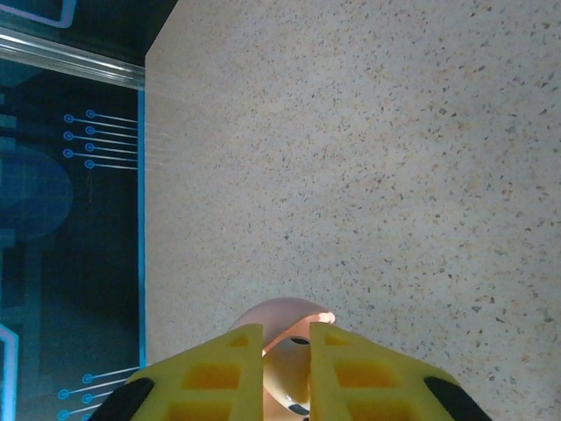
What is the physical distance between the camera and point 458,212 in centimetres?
19.3

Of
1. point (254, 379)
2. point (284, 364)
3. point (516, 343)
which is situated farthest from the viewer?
point (516, 343)

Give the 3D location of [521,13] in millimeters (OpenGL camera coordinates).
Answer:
(121, 101, -171)

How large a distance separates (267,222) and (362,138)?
13.3 cm

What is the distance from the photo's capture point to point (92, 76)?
2.411 ft

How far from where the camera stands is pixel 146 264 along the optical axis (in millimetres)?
668

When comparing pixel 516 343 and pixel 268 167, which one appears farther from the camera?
pixel 268 167

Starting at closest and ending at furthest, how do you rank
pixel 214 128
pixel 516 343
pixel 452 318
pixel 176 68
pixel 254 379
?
pixel 254 379, pixel 516 343, pixel 452 318, pixel 214 128, pixel 176 68

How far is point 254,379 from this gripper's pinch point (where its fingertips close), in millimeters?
31

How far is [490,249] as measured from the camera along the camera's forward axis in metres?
0.178

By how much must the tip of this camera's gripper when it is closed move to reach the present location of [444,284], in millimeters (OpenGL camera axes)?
(93, -6, -104)

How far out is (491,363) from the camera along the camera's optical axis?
0.176 meters

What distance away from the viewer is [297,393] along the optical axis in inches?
3.59

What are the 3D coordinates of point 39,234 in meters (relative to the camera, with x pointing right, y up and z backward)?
(-0.463, -0.039, -0.648)

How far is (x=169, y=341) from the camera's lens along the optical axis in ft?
1.806

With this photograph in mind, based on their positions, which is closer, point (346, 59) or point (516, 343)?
point (516, 343)

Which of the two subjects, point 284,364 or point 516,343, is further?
point 516,343

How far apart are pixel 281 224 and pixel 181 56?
38.5 cm

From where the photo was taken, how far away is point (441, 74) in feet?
0.667

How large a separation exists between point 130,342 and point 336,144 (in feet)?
2.164

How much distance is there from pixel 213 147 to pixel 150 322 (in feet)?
1.251

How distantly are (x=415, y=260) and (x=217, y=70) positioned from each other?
1.176ft

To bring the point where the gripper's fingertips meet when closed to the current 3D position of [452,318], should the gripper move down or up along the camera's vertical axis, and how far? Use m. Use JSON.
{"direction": "down", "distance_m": 0.025}

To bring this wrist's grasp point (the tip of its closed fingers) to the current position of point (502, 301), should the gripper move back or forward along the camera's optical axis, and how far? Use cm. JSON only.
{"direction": "forward", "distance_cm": 8.0}

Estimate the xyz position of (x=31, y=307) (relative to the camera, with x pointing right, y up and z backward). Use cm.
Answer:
(-46.2, -17.2, -62.6)

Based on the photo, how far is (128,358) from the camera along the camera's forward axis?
27.94 inches

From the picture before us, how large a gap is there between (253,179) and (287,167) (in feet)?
0.194
